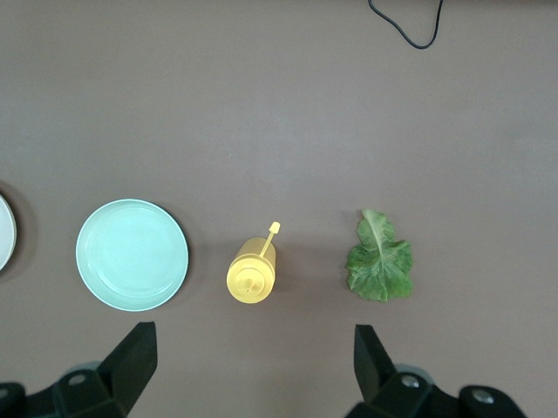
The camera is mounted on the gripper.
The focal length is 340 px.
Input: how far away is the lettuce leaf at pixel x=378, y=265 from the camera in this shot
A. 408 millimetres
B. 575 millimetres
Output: B. 575 millimetres
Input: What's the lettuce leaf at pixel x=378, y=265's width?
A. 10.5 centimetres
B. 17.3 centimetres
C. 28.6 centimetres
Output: A. 10.5 centimetres
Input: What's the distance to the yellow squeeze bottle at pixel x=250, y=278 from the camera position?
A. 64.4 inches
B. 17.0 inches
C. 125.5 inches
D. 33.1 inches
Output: B. 17.0 inches
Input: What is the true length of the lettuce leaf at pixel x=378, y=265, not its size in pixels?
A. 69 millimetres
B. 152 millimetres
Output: B. 152 millimetres
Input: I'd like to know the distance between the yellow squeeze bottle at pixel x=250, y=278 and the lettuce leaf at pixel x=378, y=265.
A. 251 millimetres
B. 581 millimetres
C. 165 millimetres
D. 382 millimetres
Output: A. 251 millimetres
